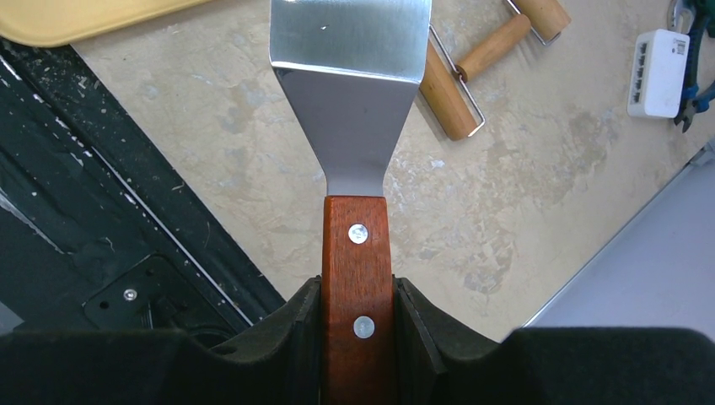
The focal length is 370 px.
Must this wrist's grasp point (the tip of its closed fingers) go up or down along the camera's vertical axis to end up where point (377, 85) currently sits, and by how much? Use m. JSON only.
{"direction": "up", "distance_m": 0.079}

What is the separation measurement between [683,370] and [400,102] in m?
0.143

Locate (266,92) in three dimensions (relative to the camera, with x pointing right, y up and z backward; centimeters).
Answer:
(-8.4, 9.9, -31.3)

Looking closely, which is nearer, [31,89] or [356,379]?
[356,379]

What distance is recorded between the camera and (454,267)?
41.4 centimetres

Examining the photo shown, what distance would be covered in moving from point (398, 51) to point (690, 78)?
539 mm

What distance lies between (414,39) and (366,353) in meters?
0.133

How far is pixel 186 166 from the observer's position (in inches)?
11.81

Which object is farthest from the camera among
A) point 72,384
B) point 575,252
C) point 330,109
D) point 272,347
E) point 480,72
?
point 575,252

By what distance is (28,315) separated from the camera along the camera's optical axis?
0.269 metres

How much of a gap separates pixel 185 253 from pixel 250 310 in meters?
0.083

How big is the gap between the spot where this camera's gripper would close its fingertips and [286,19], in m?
0.110

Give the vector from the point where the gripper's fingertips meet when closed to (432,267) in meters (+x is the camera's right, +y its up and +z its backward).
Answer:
(0.076, -0.039, -0.255)

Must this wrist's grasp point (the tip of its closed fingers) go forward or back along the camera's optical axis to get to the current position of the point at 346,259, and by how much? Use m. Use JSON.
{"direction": "back", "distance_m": 0.028}

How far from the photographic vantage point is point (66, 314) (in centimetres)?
27.7

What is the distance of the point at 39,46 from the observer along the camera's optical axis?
246 millimetres

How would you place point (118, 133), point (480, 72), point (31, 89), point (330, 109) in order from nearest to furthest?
point (330, 109) → point (31, 89) → point (118, 133) → point (480, 72)

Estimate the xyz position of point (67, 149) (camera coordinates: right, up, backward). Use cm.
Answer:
(-21.9, 4.3, -26.6)

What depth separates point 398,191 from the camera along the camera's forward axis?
1.224 ft

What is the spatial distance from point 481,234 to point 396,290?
12.93 inches

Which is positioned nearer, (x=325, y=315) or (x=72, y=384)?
(x=72, y=384)

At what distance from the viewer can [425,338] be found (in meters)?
0.076

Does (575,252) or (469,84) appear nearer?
(469,84)

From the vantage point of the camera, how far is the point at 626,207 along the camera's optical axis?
0.505 meters

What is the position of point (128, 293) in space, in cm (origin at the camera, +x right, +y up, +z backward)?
(-19.3, -7.0, -29.6)

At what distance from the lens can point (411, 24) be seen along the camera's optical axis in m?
0.163

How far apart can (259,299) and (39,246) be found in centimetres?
17.5
